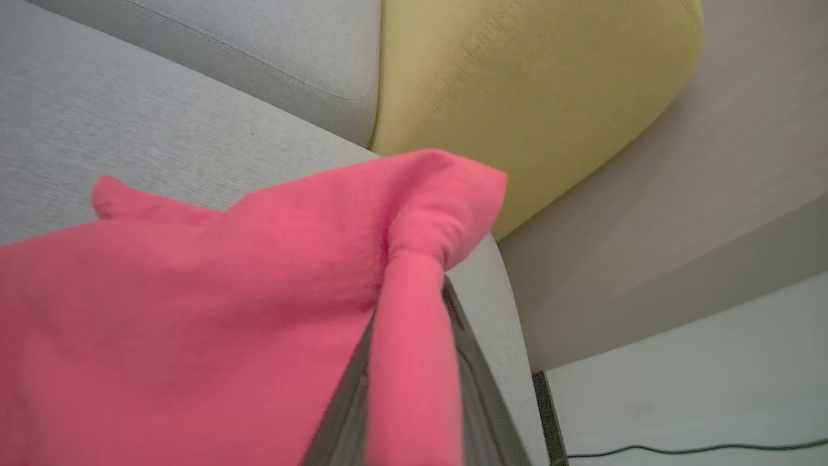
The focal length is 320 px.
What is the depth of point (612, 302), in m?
0.472
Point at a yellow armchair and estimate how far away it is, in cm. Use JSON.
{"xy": [527, 83], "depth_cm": 37.4}
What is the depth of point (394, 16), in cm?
60.7
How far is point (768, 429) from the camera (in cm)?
40.0
